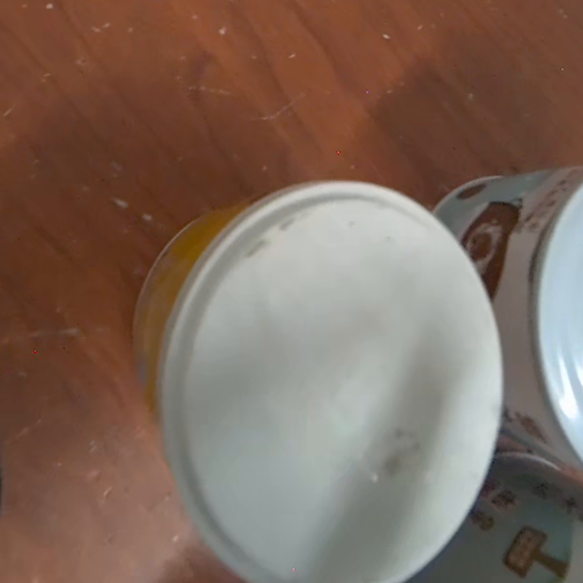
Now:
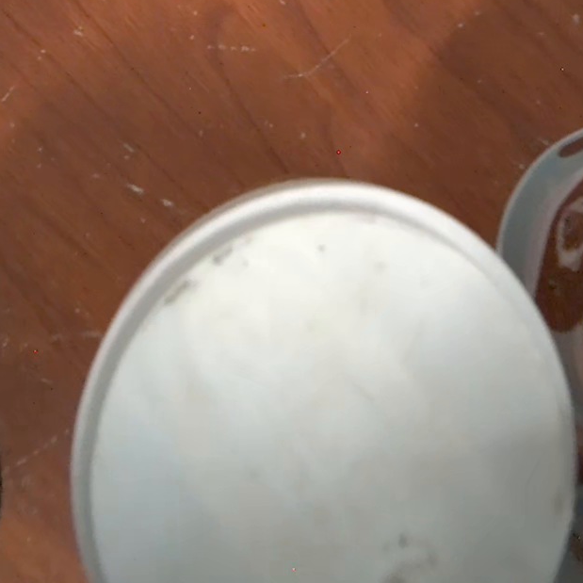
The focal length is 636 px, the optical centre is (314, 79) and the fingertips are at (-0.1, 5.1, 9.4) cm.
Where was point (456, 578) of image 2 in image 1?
[431, 459]
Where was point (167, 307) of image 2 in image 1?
[247, 259]
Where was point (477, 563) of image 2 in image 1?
[445, 449]
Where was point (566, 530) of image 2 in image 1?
[496, 434]
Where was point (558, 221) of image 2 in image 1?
[467, 241]
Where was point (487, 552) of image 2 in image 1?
[451, 441]
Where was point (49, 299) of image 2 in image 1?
[32, 298]
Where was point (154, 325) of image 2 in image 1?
[238, 271]
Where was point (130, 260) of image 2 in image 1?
[111, 264]
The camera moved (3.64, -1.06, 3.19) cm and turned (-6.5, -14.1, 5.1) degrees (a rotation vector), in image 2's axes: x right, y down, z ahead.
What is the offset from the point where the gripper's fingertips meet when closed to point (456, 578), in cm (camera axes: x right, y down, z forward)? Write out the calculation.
Match in image 1: (431, 459)
Lens distortion: small
Corrected for the turn = (431, 459) rotated by (6.5, 14.1, -5.1) degrees = (624, 375)
Shift in y = 375 - 578 = -203 px
Pixels from centre = 375 - 79 = 296 px
Depth = (focal length * move down - pixels from centre * move ahead) / shift = (636 * (-1.06) - 296 * 3.19) / (-203) = (-674.16 - 944.24) / (-203) = -1618.4 / (-203) = 8.0 cm
Right of the camera ~ 1.8 cm
Down from the camera ~ 5.9 cm
Offset = (right, down, depth) - fingertips = (1.8, 5.9, 8.0) - (-0.1, 5.1, 9.4) = (1.9, 0.8, -1.4) cm
Is that point where the fingertips would close? yes
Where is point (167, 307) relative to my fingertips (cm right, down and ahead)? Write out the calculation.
Match in image 1: (247, 259)
Lens distortion: small
Corrected for the turn = (247, 259) rotated by (6.5, 14.1, -5.1) degrees = (417, 182)
Shift in x = 417 - 167 = 250 px
Pixels from centre = 417 - 314 = 103 px
Depth = (focal length * move right - pixels from centre * move ahead) / shift = (636 * 3.64 - 103 * 3.19) / 250 = (2315.04 - 328.57) / 250 = 1986.47 / 250 = 7.9 cm
Right of the camera ~ -1.8 cm
Down from the camera ~ 2.7 cm
Offset = (right, down, depth) - fingertips = (-1.8, 2.7, 7.9) - (-0.1, 5.1, 9.4) = (-1.7, -2.4, -1.5) cm
Is that point where the fingertips would close? no
